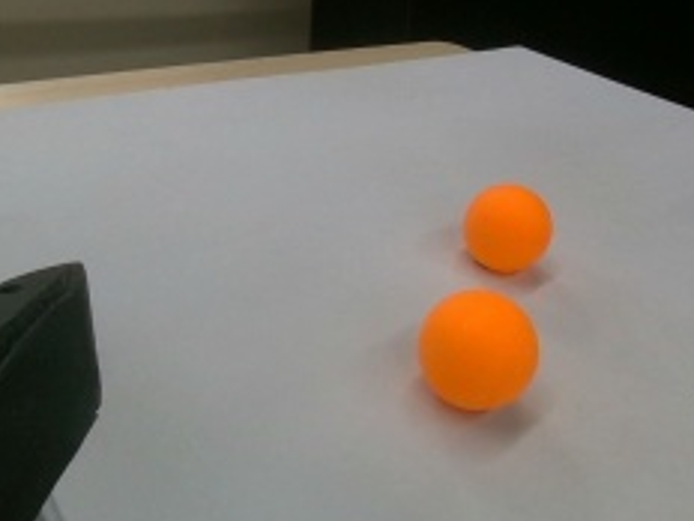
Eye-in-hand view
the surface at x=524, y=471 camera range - 205 mm.
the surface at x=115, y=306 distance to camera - 244 mm.
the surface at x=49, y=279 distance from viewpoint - 75 mm.
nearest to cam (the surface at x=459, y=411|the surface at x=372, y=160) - The surface at x=459, y=411.
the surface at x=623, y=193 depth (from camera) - 399 mm.
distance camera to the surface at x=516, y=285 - 295 mm.
